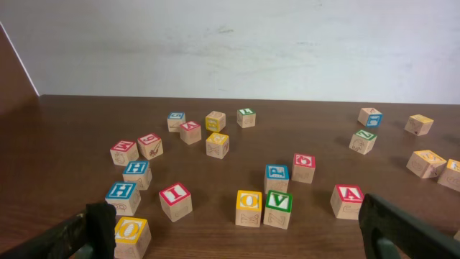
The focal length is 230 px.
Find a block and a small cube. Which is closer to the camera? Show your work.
Block: at (175, 195), depth ~ 28.7 cm
Small cube: at (425, 164), depth ~ 35.1 cm
Comparison: 28.7 < 35.1
Closer: block
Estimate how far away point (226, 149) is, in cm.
40.9
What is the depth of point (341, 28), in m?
0.53
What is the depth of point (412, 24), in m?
0.52
